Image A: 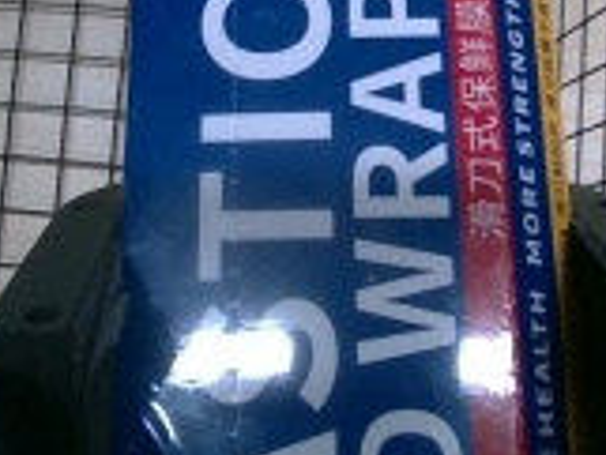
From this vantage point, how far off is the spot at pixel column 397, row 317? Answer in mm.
About 82 mm.

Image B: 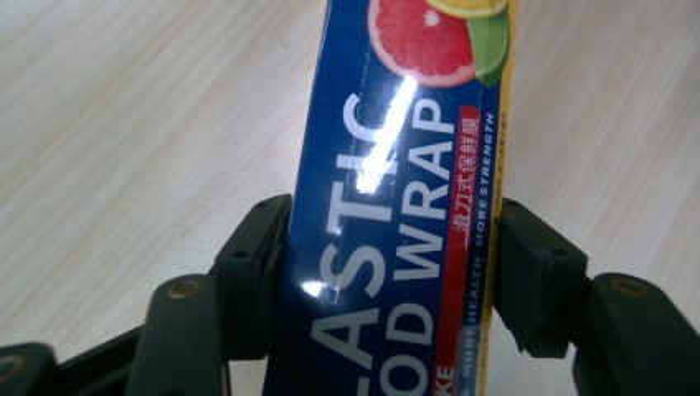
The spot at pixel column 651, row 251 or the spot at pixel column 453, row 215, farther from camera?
The spot at pixel column 651, row 251.

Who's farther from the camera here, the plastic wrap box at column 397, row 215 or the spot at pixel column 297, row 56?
The spot at pixel column 297, row 56.

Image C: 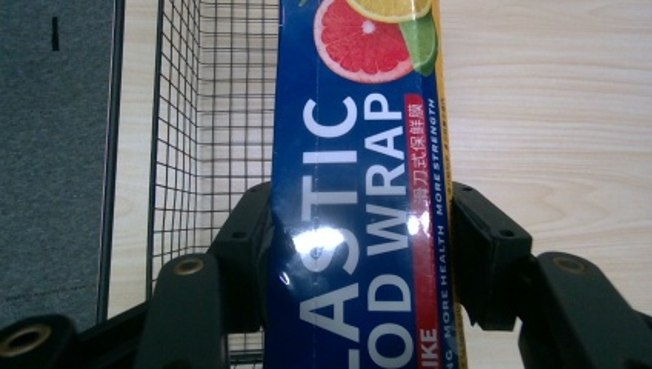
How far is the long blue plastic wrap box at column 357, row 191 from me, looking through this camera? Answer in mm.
About 83 mm.

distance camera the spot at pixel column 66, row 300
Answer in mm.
About 847 mm.

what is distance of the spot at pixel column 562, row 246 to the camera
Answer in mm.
About 276 mm.

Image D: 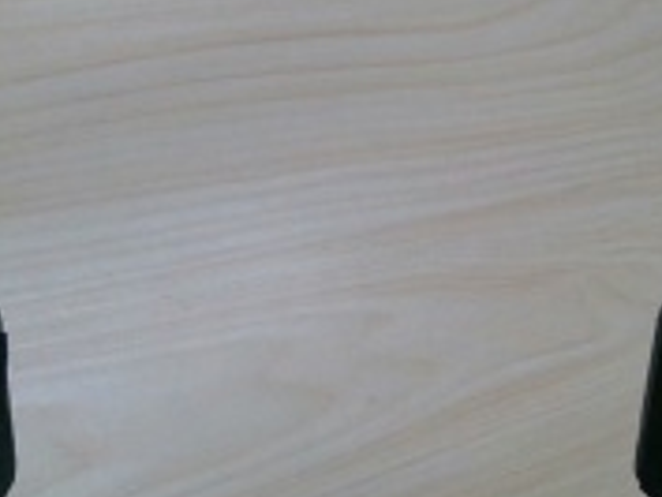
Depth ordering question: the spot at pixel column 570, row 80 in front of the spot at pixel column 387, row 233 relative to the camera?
No.

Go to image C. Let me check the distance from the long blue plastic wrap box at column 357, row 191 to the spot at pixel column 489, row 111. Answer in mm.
About 248 mm.

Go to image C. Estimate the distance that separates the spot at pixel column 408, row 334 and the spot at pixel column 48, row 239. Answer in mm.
About 1083 mm.

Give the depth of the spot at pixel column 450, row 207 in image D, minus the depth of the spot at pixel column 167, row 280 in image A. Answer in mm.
226 mm.

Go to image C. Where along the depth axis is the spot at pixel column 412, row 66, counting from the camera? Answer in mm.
About 90 mm.

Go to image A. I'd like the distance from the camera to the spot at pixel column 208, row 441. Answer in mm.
About 79 mm.

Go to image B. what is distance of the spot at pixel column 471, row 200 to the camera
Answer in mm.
About 81 mm.

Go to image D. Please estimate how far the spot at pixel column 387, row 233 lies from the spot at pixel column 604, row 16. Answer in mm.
About 155 mm.

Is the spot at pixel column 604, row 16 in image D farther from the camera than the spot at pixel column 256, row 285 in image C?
Yes.

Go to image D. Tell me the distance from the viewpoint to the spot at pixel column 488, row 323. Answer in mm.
About 297 mm.

